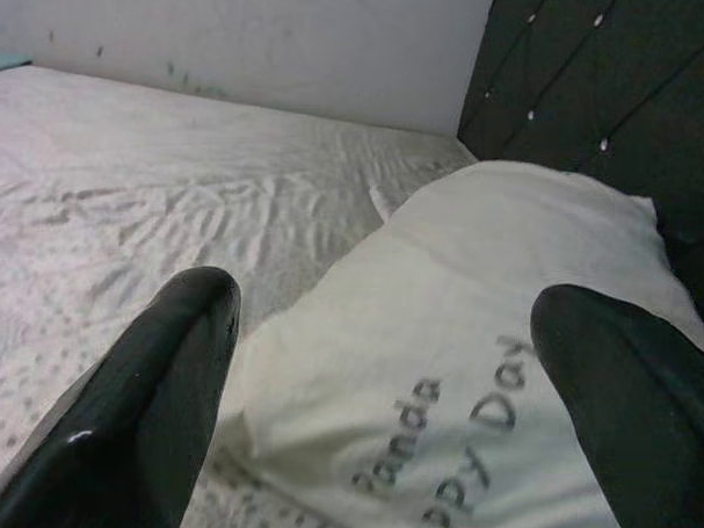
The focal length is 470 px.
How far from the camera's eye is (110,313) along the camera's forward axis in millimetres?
444

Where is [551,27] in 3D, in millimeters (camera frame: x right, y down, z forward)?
(391, -463, 920)

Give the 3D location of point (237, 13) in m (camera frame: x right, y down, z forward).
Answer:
(-0.293, -0.642, 1.220)

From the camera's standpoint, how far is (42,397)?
34.7cm

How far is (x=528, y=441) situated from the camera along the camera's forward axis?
24.2 cm

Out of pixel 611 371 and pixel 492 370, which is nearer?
pixel 611 371

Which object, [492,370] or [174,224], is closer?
[492,370]

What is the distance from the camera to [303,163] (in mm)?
942

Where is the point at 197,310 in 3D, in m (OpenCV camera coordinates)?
(-0.026, 0.008, 0.080)

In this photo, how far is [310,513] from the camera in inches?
11.77

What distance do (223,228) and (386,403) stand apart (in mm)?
436

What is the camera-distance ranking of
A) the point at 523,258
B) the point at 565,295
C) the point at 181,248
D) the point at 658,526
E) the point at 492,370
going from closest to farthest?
the point at 658,526 → the point at 565,295 → the point at 492,370 → the point at 523,258 → the point at 181,248

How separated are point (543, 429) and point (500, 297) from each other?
8.8 cm

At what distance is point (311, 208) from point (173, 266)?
27.2cm

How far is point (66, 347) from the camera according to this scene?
395 mm

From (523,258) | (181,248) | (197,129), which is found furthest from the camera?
(197,129)

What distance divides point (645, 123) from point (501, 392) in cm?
58.2

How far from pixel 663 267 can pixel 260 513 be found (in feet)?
1.195

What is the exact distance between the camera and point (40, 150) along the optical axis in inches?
29.82

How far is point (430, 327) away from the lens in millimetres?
291

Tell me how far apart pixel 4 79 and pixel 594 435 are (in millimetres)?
1346

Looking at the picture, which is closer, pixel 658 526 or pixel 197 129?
pixel 658 526

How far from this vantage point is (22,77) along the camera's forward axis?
111.3cm
